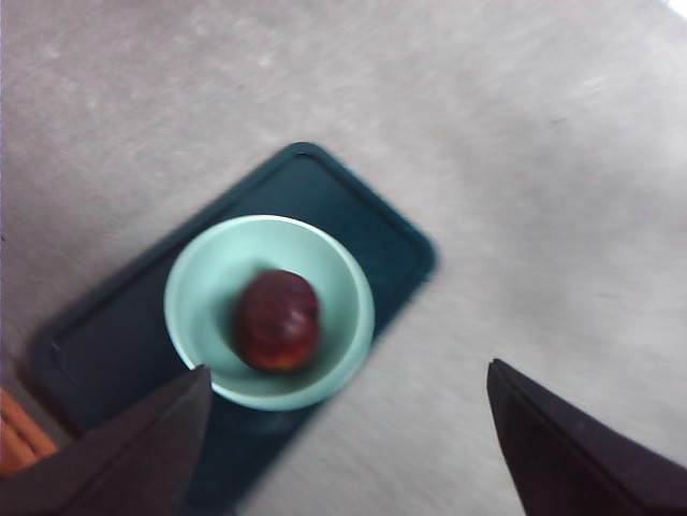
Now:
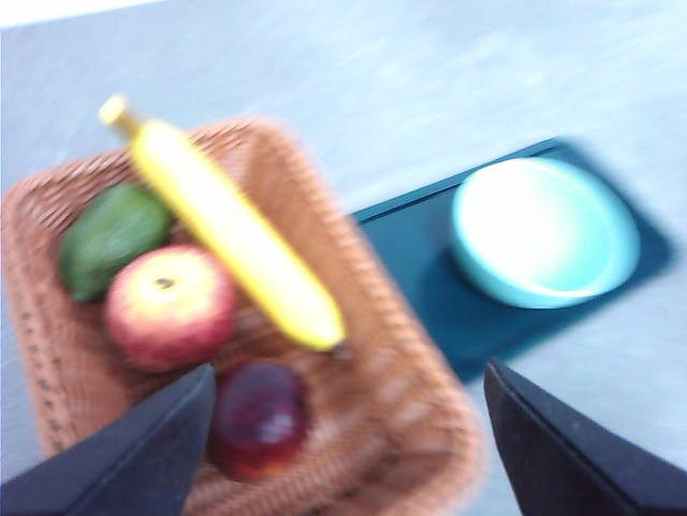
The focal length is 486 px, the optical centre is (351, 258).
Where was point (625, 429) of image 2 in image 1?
[406, 484]
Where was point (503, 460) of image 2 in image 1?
on the gripper
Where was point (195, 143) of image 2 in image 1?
out of view
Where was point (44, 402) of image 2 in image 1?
out of view
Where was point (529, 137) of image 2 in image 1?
[271, 142]
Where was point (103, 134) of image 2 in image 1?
out of view
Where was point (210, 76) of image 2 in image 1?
out of view
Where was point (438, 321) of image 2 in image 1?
hidden
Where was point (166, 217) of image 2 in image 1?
out of view
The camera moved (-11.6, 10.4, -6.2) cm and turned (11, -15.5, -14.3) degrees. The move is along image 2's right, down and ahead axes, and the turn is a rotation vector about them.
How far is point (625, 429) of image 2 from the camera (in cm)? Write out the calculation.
Same point in image 1: (406, 484)
Lens distortion: small
Without the rotation = (406, 484) rotated by (-11, 15.5, 14.3) degrees = (478, 654)
Disparity in y = 654 - 429 = 225 px
Pixels from centre = 654 - 258 = 396 px
Depth = (focal length · move down - pixels from centre · move ahead) / disparity = (486 · 10.4 - 396 · (-6.2)) / 225 = (5054.4 - (-2455.2)) / 225 = 7509.6 / 225 = 33.4 cm
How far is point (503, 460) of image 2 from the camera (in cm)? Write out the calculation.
Same point in image 1: it moves with the camera, so can't triangulate
Depth ≈ 11.1 cm
